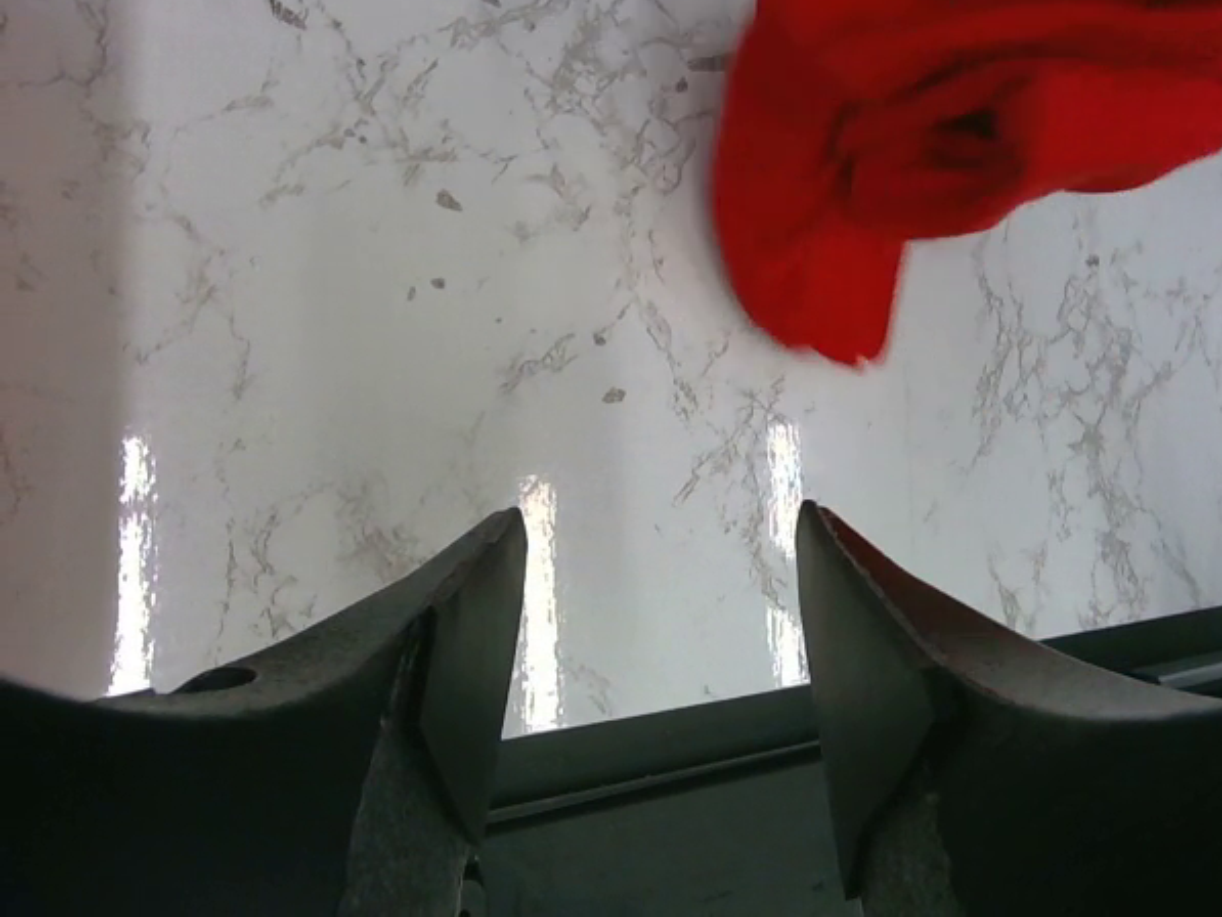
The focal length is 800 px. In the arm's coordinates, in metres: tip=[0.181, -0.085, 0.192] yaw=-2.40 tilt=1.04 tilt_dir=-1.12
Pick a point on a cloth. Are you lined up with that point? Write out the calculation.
Cloth: pixel (911, 97)
Going straight down, the gripper lands at: (453, 516)
Gap right in the picture ≈ 0.173 m
Gap up in the picture ≈ 0.177 m
Picture right, in the arm's axes = (cos(yaw), sin(yaw)) = (cos(-2.40), sin(-2.40)) = (-0.737, -0.675)
Picture up, in the arm's axes = (-sin(yaw), cos(yaw)) = (0.675, -0.737)
Move = gap right × picture right + gap up × picture up = 0.173 × (-0.737, -0.675) + 0.177 × (0.675, -0.737) = (-0.008, -0.247) m
New position = tip + move = (0.181, -0.085) + (-0.008, -0.247) = (0.173, -0.332) m
Distance to move = √((-0.008)² + (-0.247)²) = 0.247 m
Lined up (within 0.02 m)? 0.247 ≥ 0.02, so no
